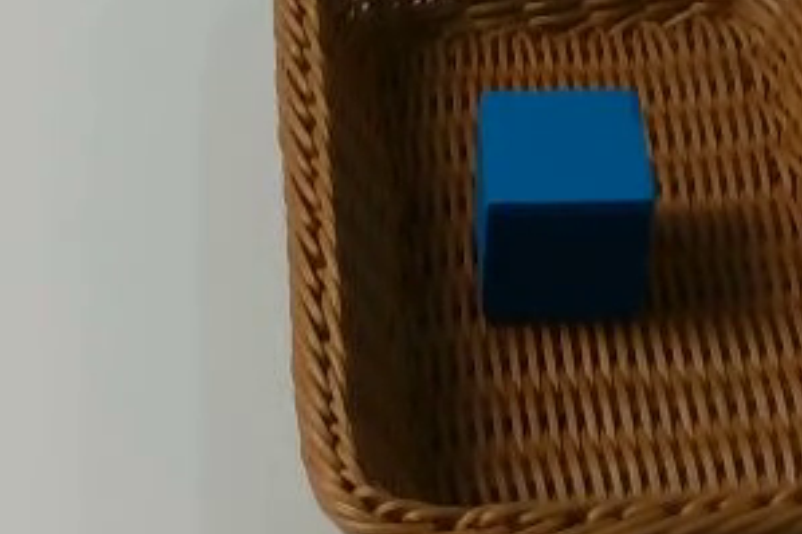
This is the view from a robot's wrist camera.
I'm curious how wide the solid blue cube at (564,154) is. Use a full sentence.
Side to side, the width of the solid blue cube at (564,154) is about 2.0 inches.

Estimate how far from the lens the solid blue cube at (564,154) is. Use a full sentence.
The solid blue cube at (564,154) appears at a camera distance of 19.2 inches.

